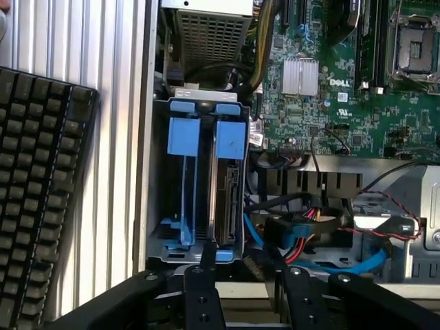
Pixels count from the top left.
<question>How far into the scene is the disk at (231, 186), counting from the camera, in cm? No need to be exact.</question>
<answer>20 centimetres.</answer>
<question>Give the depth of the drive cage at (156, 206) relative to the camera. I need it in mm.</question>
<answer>230 millimetres.</answer>
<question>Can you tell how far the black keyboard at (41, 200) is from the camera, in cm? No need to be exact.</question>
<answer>31 centimetres.</answer>
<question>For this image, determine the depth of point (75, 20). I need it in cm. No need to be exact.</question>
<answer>34 centimetres.</answer>
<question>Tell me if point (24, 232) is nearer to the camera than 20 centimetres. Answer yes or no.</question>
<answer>No.</answer>
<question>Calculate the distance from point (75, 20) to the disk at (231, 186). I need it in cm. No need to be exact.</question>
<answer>31 centimetres.</answer>
